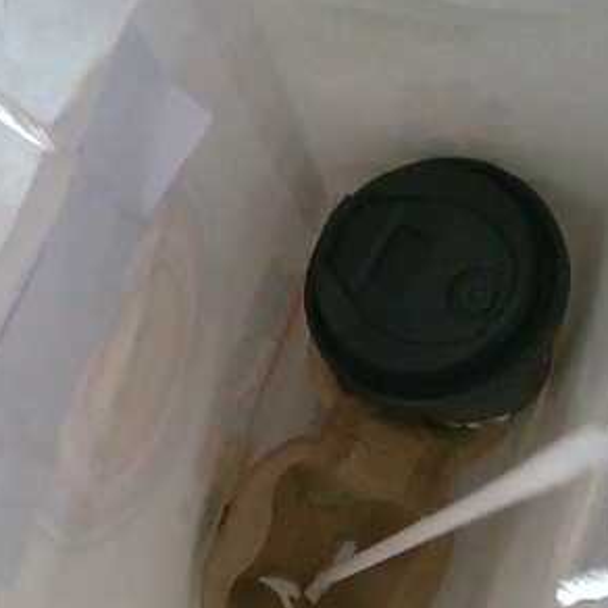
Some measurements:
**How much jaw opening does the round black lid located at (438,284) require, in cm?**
8

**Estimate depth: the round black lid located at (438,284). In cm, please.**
26

